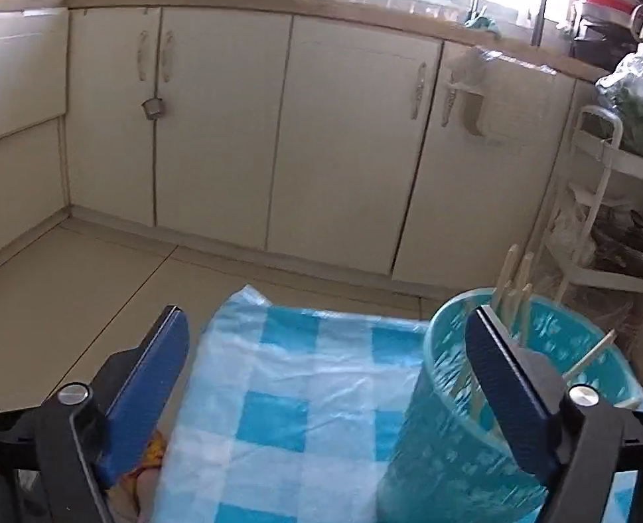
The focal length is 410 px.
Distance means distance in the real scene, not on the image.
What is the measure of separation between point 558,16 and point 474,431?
1665mm

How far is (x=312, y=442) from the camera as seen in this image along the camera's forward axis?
0.991 feet

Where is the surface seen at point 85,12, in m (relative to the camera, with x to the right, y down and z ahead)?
(-0.697, -0.688, 0.872)

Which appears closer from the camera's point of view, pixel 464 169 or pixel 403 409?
pixel 403 409

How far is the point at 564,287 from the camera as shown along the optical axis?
0.830 m

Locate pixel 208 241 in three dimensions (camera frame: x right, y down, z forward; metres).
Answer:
(-0.345, -0.056, 1.212)

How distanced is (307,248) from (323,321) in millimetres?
746

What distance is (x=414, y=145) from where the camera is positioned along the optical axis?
0.956 metres

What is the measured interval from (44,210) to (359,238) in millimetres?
1019

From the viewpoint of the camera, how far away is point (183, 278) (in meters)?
1.131

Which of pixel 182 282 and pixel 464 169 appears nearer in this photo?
pixel 464 169

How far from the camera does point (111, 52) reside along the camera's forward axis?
93.0 centimetres

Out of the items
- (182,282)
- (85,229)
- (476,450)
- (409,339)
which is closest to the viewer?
(476,450)

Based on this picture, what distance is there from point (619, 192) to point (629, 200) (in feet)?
0.139

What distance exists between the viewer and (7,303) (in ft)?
2.844

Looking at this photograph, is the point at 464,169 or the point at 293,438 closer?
the point at 293,438

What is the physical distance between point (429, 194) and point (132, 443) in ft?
3.313

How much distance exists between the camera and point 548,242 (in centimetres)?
92.2

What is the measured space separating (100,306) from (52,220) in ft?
1.547

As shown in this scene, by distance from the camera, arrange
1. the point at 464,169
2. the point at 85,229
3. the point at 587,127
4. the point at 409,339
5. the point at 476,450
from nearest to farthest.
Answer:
the point at 476,450, the point at 409,339, the point at 587,127, the point at 464,169, the point at 85,229

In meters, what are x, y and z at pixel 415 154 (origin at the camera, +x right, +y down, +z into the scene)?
(0.233, -0.261, 0.968)

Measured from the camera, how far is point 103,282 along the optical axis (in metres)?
1.041

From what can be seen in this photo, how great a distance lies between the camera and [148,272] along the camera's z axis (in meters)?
1.118
